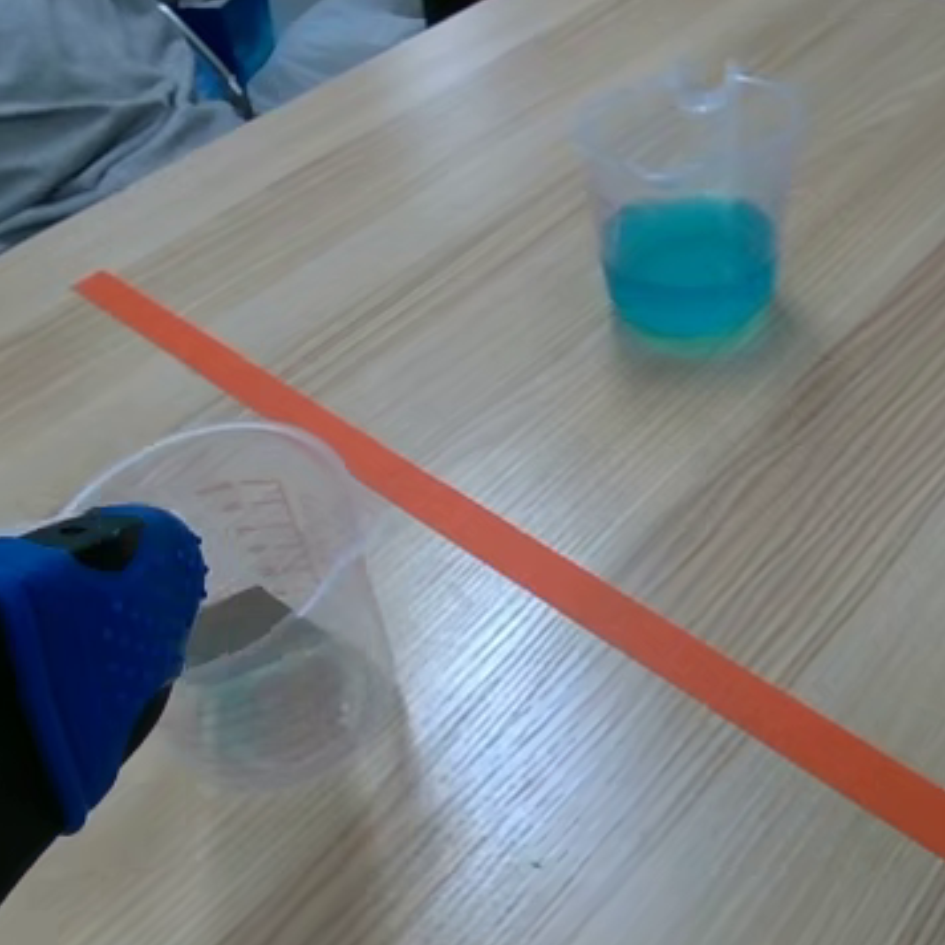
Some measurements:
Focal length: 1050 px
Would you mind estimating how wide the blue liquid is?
7.2 centimeters
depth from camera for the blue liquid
42.4 centimeters
